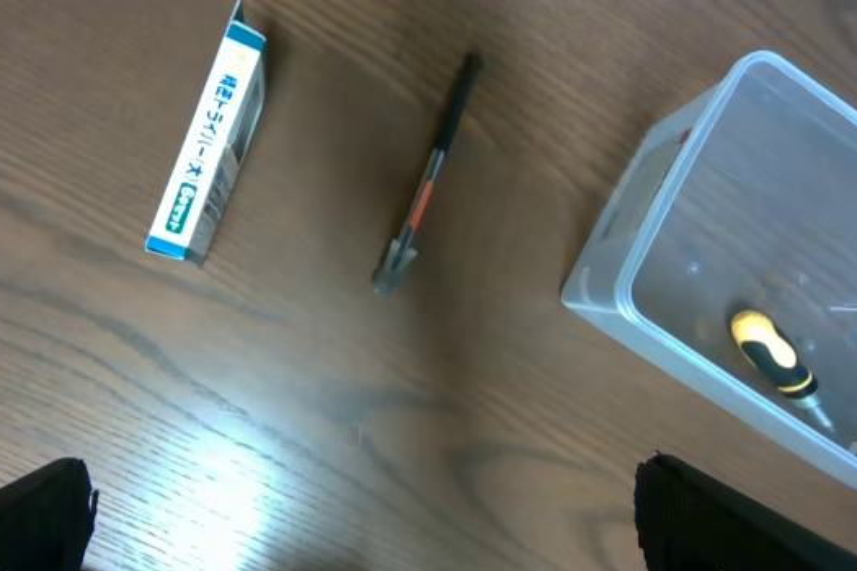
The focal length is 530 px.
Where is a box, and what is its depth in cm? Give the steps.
Pixel: (195, 203)
Edges: (173, 258), (257, 34)
Size in pixels = sqrt((257 - 173)^2 + (258 - 34)^2) = 239 px
True size: about 13.4 cm
Depth = focal length * true size / size in pixels = 530 * 13.4 / 239 = 29.7 cm
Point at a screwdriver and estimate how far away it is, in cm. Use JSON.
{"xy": [768, 348], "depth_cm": 38.8}
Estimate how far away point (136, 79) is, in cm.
35.4
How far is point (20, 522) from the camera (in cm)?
7.5
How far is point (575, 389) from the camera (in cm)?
39.1
